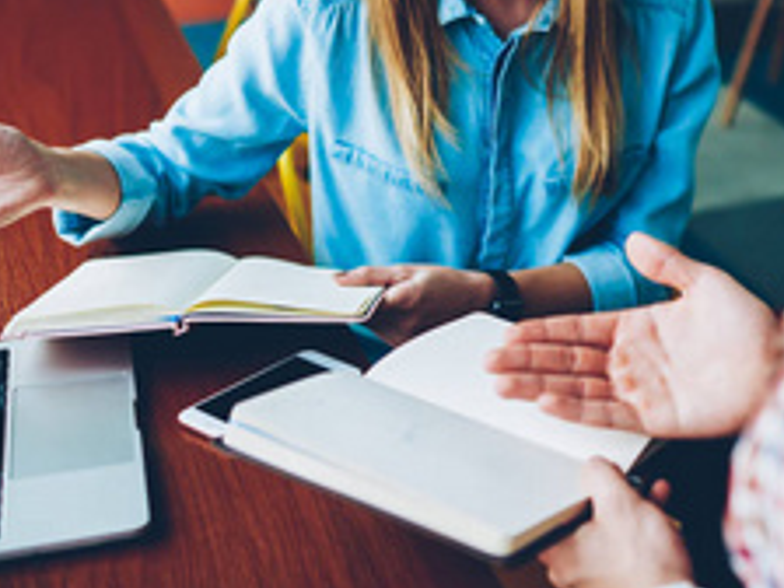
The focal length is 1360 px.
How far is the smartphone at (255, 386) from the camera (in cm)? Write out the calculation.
Opposite edges: (186, 429), (336, 358)
Physical size across the view ≈ 14.0 cm
Size in pixels = √((336 − 186)² + (429 − 358)²) = 166 px
Depth = focal length × physical size ÷ size in pixels = 1360 × 14.0 ÷ 166 = 114.7 cm
